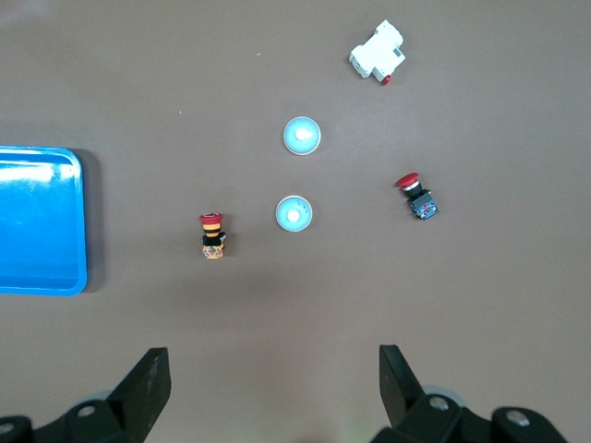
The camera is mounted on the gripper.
### Depth to point x=18, y=417, please. Measure in cm. No need to be exact. Digits only.
10

### Where along the depth axis is point x=375, y=245, counting from the camera? Measure in cm. No need to be exact. Digits only.
64

### Please report the distance between the lens and point x=166, y=123. Measure in cm. No need to be exact. Digits only.
62

### What's the camera's distance to point x=397, y=122? Measure in cm. No need to be exact. Digits only.
61

